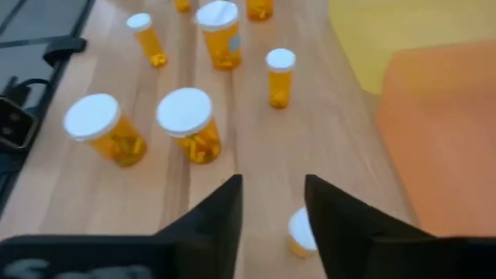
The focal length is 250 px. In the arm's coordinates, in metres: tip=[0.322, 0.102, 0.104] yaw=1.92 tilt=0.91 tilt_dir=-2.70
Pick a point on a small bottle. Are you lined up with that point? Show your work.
Small bottle: at (299, 232)
Spot straight below the gripper: (279, 236)
Offset right in the image ≈ 0.013 m
Offset up in the image ≈ -0.009 m
Image right, in the arm's axes = (cos(yaw), sin(yaw)) = (cos(1.92), sin(1.92)) = (-0.342, 0.940)
Image up, in the arm's axes = (-sin(yaw), cos(yaw)) = (-0.940, -0.342)
Move = offset right * image right + offset up * image up = 0.013 * (-0.342, 0.940) + (-0.009) * (-0.940, -0.342) = (0.004, 0.015) m
Target = tip + move = (0.322, 0.102) + (0.004, 0.015) = (0.326, 0.117) m
Length of the move = sqrt(0.004^2 + 0.015^2) = 0.016 m
Lined up (within 0.02 m)? 0.016 < 0.02, so yes
